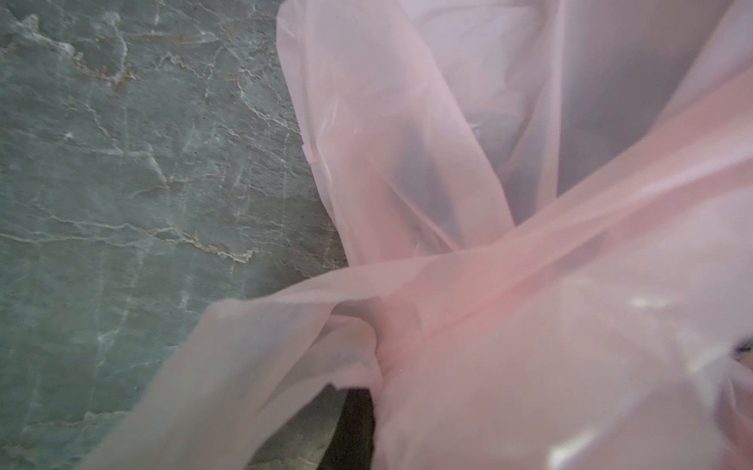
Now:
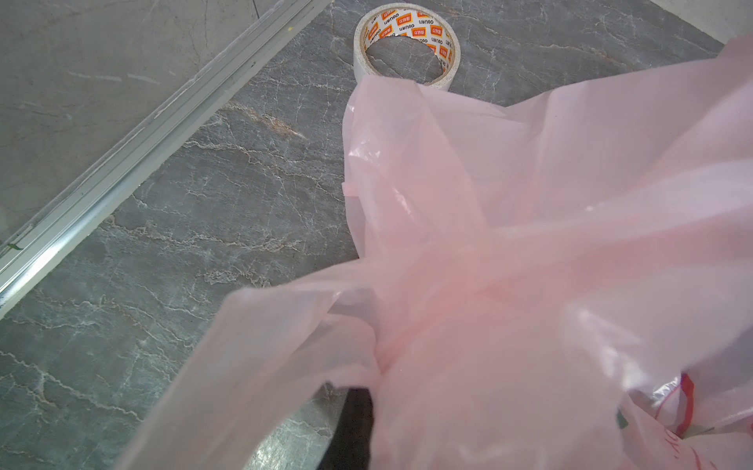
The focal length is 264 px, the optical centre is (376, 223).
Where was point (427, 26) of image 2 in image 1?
out of view
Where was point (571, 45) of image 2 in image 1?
out of view
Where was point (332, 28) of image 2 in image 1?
out of view
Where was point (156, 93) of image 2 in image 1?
out of view
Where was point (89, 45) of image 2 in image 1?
out of view
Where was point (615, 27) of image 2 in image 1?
out of view
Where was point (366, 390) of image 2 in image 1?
on the gripper
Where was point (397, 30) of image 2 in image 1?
out of view
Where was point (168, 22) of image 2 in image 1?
out of view
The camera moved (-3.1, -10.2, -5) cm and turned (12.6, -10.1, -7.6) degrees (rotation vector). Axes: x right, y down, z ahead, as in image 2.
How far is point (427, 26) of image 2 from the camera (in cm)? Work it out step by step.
Same point in image 1: out of view, so can't triangulate
Estimated depth ≈ 23.9 cm
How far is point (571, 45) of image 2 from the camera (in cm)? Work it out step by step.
Same point in image 1: out of view, so can't triangulate
Estimated depth ≈ 27.3 cm
